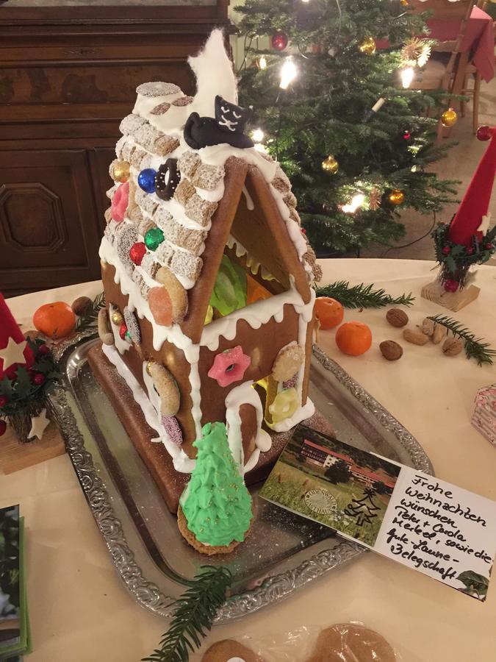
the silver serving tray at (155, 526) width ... 12.7 in
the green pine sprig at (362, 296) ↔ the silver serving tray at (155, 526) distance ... 16.6 in
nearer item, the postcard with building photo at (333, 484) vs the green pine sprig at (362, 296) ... the postcard with building photo
